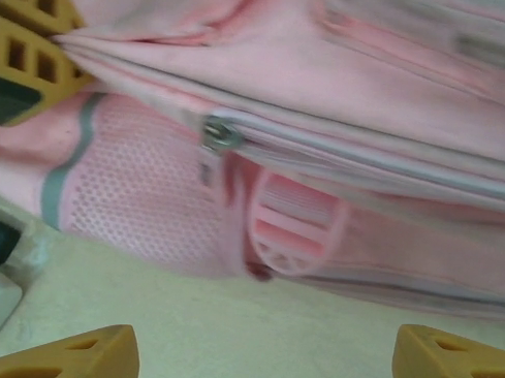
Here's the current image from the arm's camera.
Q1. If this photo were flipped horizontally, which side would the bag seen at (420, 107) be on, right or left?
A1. Left.

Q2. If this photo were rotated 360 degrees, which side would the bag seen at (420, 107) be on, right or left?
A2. Right.

